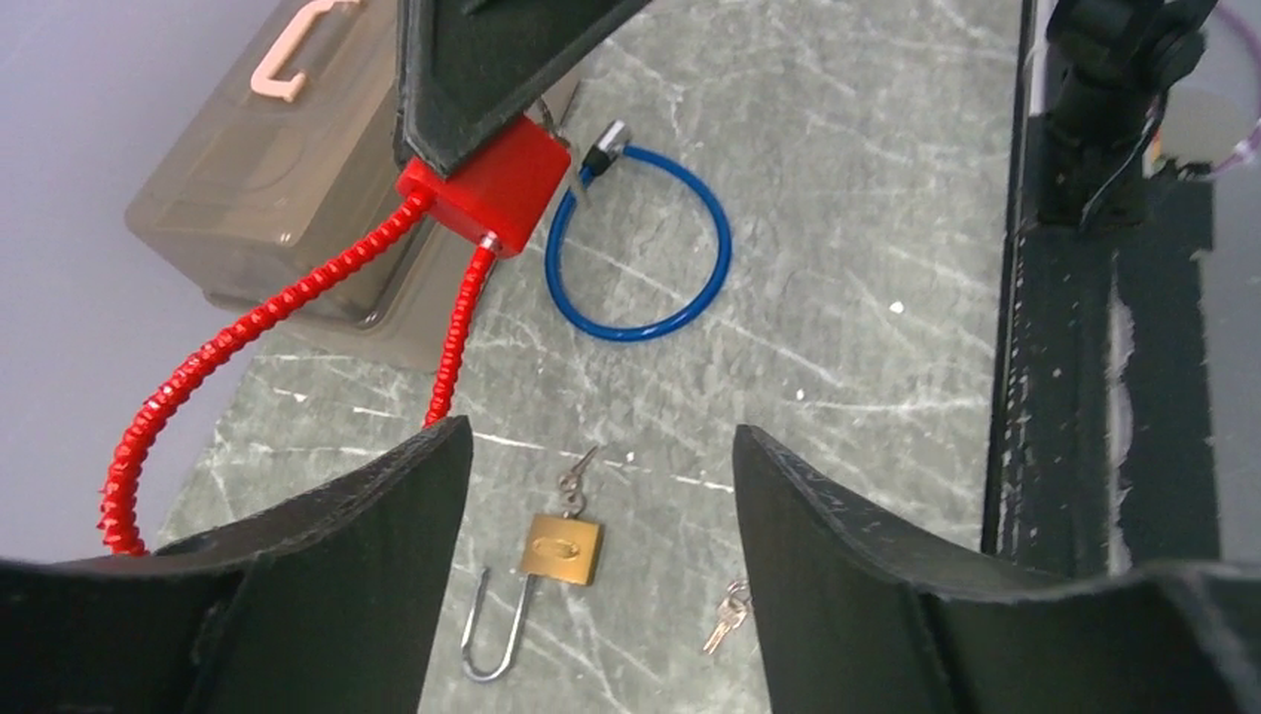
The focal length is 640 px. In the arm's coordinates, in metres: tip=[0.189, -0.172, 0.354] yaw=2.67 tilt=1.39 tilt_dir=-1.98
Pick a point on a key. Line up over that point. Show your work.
Key: at (733, 609)
Going straight down, the gripper lands at: (772, 617)
Error right in the picture: about -0.026 m
Error up in the picture: about 0.006 m
Picture right, in the arm's axes = (cos(yaw), sin(yaw)) = (cos(2.67), sin(2.67)) = (-0.891, 0.454)
Picture up, in the arm's axes = (-sin(yaw), cos(yaw)) = (-0.454, -0.891)
Move = error right * picture right + error up * picture up = -0.026 * (-0.891, 0.454) + 0.006 * (-0.454, -0.891) = (0.020, -0.017) m
New position = tip + move = (0.189, -0.172) + (0.020, -0.017) = (0.209, -0.189) m
Length of the move = sqrt(0.020^2 + (-0.017)^2) = 0.026 m
Lined up before moving (within 0.02 m)? 0.026 >= 0.02, so no
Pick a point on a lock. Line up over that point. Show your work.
Lock: at (562, 542)
Going straight down, the gripper lands at: (772, 617)
Error right in the picture: about -0.149 m
Error up in the picture: about 0.055 m
Picture right, in the arm's axes = (cos(yaw), sin(yaw)) = (cos(2.67), sin(2.67)) = (-0.891, 0.454)
Picture up, in the arm's axes = (-sin(yaw), cos(yaw)) = (-0.454, -0.891)
Move = error right * picture right + error up * picture up = -0.149 * (-0.891, 0.454) + 0.055 * (-0.454, -0.891) = (0.108, -0.117) m
New position = tip + move = (0.189, -0.172) + (0.108, -0.117) = (0.297, -0.289) m
Length of the move = sqrt(0.108^2 + (-0.117)^2) = 0.159 m
Lined up before moving (within 0.02 m)? 0.159 >= 0.02, so no
